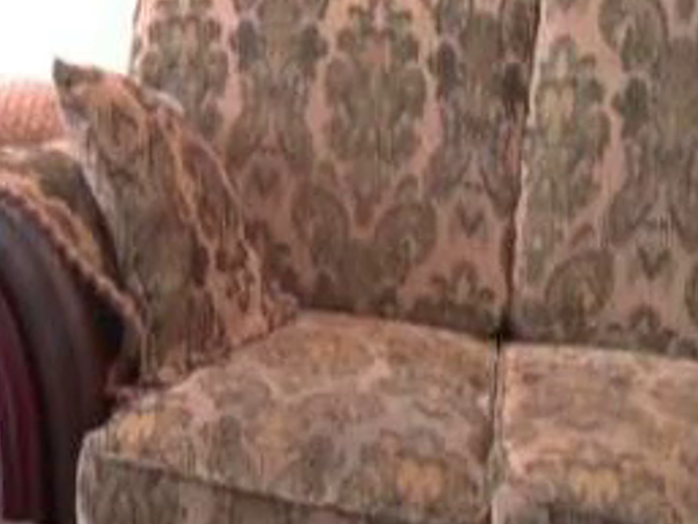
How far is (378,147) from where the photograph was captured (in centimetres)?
154.8

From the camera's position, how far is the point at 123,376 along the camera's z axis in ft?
3.764

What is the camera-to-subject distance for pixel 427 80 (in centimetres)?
155.3

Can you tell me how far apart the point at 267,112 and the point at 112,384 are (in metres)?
0.560

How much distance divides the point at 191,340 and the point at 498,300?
0.547 meters

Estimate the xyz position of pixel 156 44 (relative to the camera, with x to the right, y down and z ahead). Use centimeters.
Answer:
(-35.0, -29.4, 159.5)

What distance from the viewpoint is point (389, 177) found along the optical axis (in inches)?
60.69

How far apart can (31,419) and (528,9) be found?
952 mm

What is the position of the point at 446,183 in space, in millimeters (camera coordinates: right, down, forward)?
(153, -95, 1536)

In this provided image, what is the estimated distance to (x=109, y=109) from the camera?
118.2 centimetres

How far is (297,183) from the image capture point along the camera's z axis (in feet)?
5.085

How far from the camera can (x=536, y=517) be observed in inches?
37.41

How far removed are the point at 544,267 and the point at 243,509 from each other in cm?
68.5

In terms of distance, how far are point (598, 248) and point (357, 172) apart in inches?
15.42

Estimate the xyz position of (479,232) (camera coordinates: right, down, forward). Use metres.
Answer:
(0.205, -0.034, 1.527)

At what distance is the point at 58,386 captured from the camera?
1.097 meters

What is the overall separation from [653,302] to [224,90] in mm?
743

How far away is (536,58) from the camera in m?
1.548
